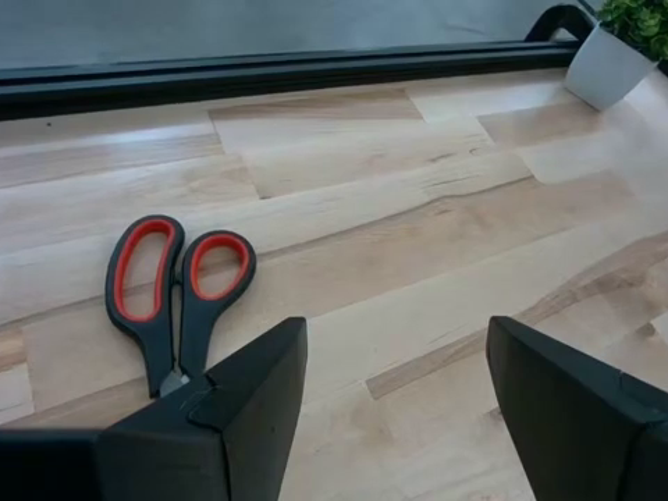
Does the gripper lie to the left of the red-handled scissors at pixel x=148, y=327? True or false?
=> False.
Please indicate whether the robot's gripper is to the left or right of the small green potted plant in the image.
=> Left.
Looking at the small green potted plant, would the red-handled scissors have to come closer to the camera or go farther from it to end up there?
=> Farther.
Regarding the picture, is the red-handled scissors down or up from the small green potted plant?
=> Down.
